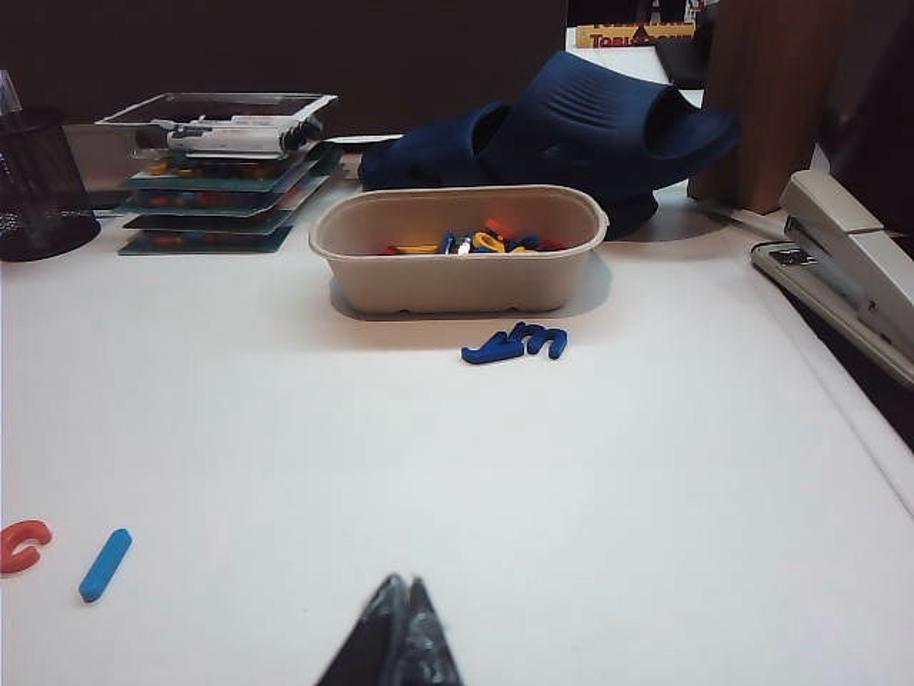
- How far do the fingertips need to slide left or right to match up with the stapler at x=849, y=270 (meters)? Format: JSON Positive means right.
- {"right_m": 0.224}
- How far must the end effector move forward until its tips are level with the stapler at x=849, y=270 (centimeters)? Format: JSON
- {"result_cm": 28.4}
